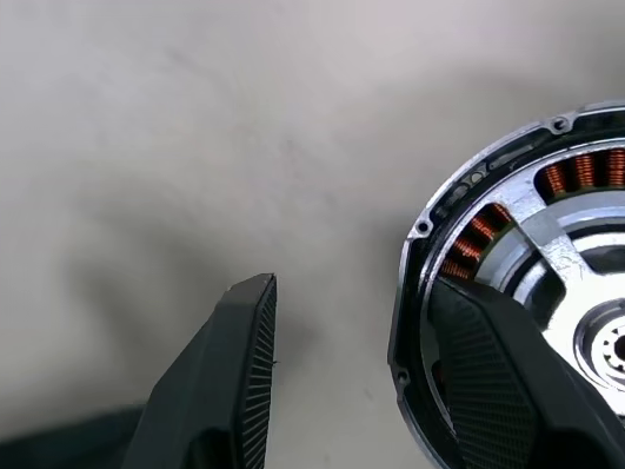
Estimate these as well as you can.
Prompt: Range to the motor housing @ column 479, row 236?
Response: About 3.8 inches.

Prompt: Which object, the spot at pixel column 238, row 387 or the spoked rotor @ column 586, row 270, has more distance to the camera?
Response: The spoked rotor @ column 586, row 270.

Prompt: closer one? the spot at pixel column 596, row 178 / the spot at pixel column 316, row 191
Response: The spot at pixel column 596, row 178 is closer.

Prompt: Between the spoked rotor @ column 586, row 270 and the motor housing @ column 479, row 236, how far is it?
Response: Approximately 0.8 inches.

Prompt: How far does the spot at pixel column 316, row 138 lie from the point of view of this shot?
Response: It's about 6.5 inches away.

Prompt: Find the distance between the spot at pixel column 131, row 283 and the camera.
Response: The spot at pixel column 131, row 283 sits about 6.9 inches away.

